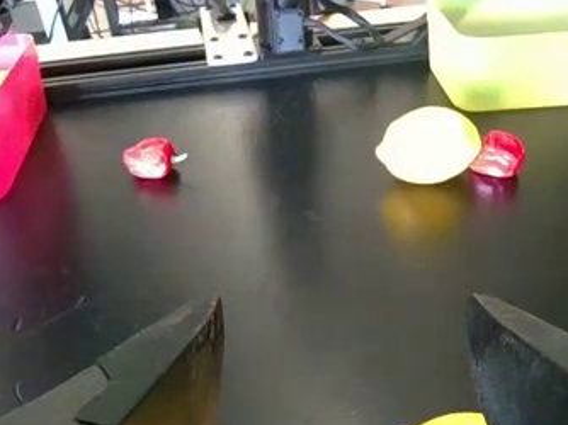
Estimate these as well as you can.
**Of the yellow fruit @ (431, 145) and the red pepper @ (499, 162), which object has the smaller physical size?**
the red pepper

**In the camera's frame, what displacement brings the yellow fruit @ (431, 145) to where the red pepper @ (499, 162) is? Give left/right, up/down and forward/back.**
right by 2.0 inches, down by 0.4 inches, forward by 0.6 inches

